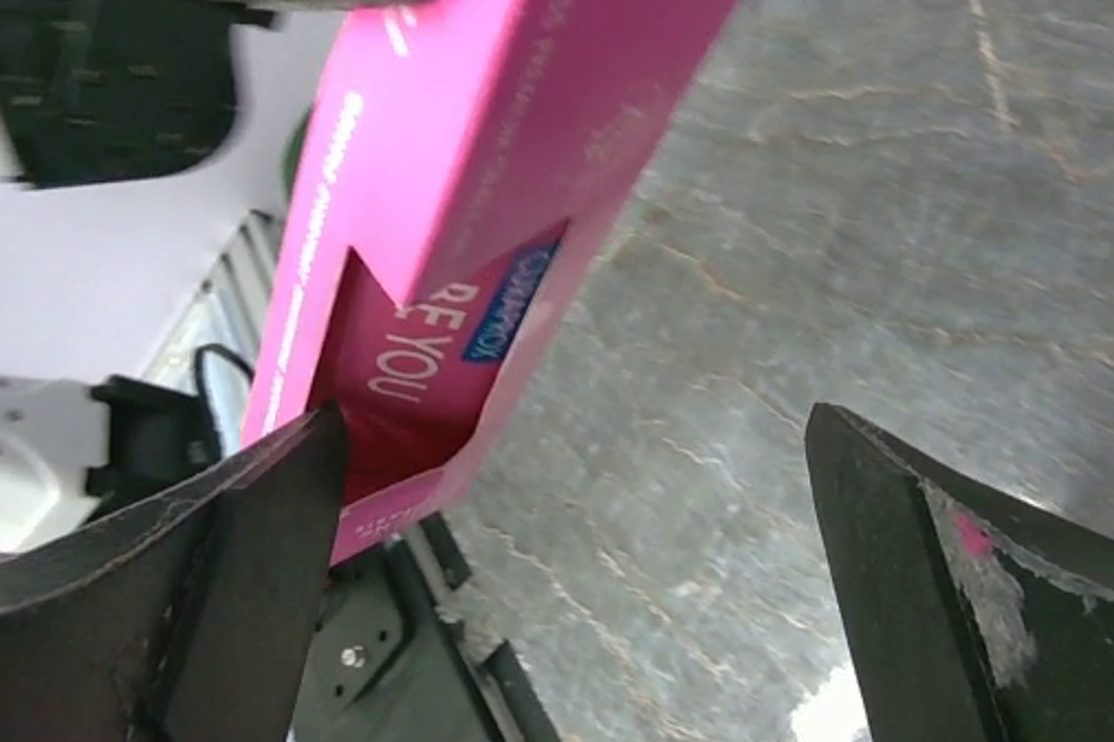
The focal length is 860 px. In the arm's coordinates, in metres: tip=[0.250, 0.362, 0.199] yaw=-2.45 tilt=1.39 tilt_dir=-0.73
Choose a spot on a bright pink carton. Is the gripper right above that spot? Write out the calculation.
Bright pink carton: at (492, 117)
Spot straight below the gripper: (940, 573)
Error right in the picture ~ 0.041 m, ignoring height (the point only appears left of the landing spot because of the viewpoint)
Error up in the picture ~ 0.006 m
Picture right, in the arm's axes = (cos(yaw), sin(yaw)) = (cos(-2.45), sin(-2.45)) = (-0.770, -0.638)
Picture up, in the arm's axes = (-sin(yaw), cos(yaw)) = (0.638, -0.770)
Move = error right * picture right + error up * picture up = 0.041 * (-0.770, -0.638) + 0.006 * (0.638, -0.770) = (-0.028, -0.031) m
New position = tip + move = (0.250, 0.362) + (-0.028, -0.031) = (0.222, 0.331) m
Distance to move = sqrt((-0.028)**2 + (-0.031)**2) = 0.042 m
Lined up (within 0.02 m)? 0.042 >= 0.02, so no
